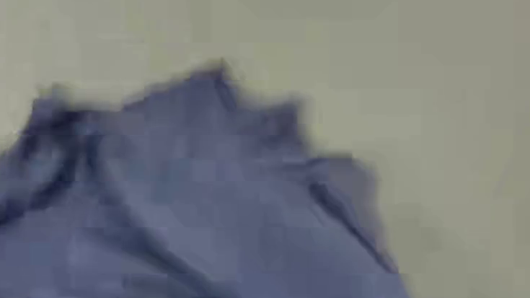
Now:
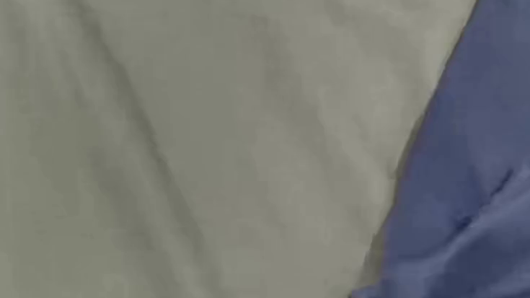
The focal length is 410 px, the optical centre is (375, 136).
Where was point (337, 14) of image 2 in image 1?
out of view
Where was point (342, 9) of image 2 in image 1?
out of view
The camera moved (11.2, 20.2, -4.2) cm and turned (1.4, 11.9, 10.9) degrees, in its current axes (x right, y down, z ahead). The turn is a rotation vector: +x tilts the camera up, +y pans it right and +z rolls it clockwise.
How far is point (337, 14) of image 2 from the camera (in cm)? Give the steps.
Match in image 1: out of view, so can't triangulate
Depth ≈ 25.4 cm
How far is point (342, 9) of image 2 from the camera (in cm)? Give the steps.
Match in image 1: out of view, so can't triangulate
Depth ≈ 25.8 cm
